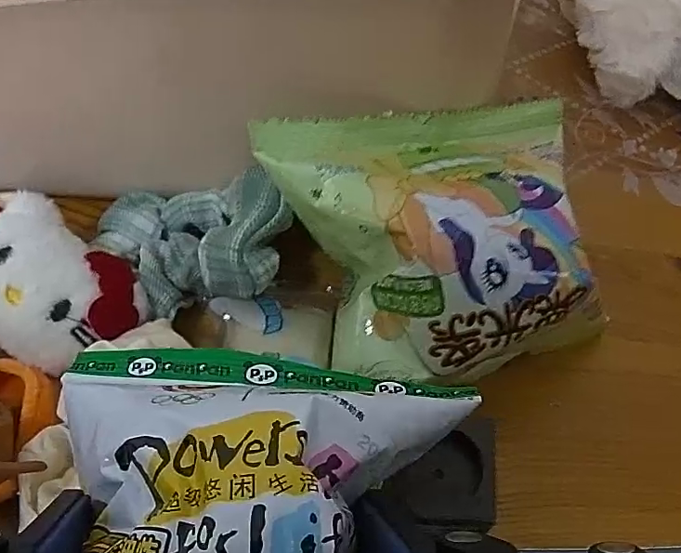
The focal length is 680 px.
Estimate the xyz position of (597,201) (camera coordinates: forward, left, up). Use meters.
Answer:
(0.310, -0.122, 0.036)

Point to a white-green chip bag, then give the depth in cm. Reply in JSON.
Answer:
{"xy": [249, 512], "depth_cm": 10.5}

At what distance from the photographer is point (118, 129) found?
25.2 centimetres

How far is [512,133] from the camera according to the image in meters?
0.250

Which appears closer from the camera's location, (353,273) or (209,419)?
(209,419)

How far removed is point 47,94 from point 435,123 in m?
0.141

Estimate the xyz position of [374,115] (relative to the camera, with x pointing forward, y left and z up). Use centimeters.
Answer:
(23.6, -1.3, 5.5)

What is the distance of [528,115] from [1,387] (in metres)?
0.215

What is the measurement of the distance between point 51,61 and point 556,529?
0.238 metres

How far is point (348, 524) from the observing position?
11.0 centimetres

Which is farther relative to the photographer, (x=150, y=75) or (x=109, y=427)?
(x=150, y=75)

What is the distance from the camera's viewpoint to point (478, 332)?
0.210m

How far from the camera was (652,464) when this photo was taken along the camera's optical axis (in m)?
0.232

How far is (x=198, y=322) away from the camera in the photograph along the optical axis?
0.253 m

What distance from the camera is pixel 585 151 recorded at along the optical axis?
1.088ft

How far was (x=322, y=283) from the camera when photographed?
26.9 centimetres

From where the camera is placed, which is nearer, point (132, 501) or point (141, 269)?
point (132, 501)

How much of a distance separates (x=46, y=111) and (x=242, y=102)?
0.256ft
